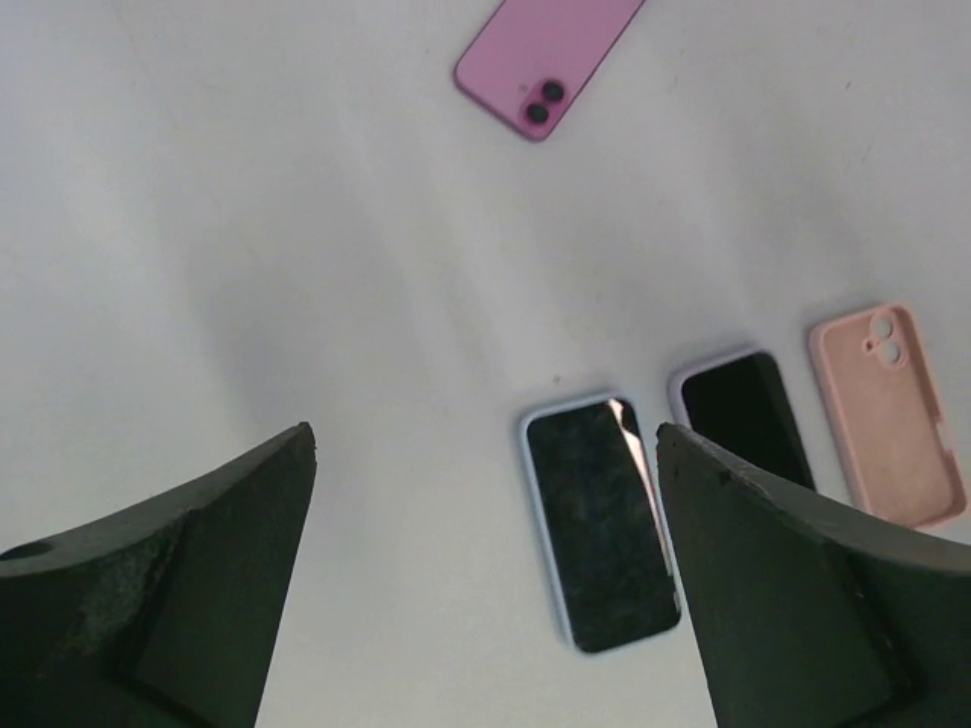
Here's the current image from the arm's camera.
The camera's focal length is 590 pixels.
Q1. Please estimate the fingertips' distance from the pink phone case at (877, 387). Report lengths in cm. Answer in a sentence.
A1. I estimate 36.0 centimetres.

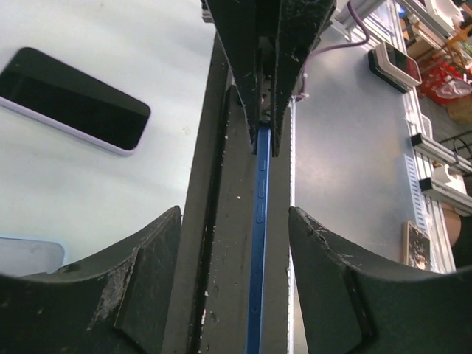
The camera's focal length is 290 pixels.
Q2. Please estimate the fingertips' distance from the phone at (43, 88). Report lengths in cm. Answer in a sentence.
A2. I estimate 27.6 centimetres.

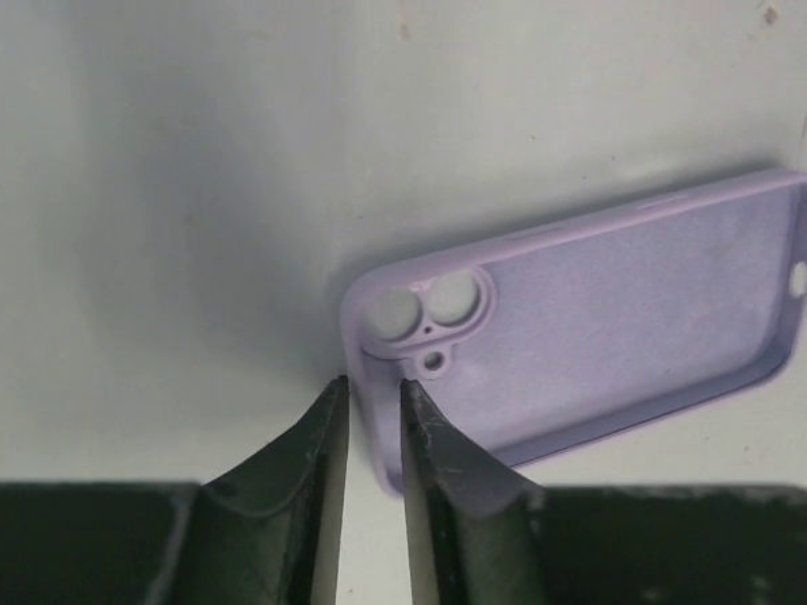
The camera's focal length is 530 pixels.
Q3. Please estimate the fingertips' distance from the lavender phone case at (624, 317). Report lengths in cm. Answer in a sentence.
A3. I estimate 8.5 centimetres.

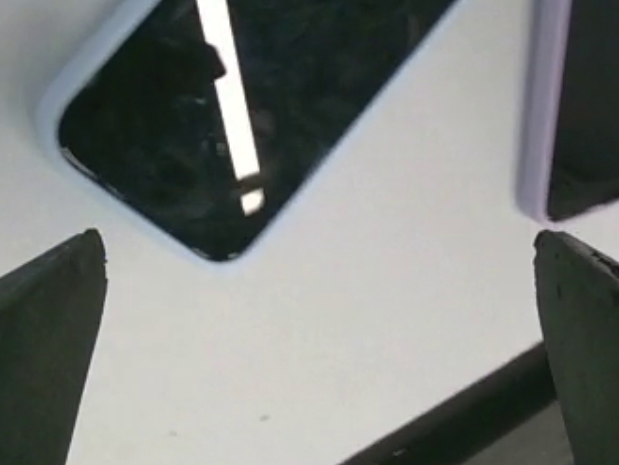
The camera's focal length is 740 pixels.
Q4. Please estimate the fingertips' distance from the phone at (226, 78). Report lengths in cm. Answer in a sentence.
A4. I estimate 6.4 centimetres.

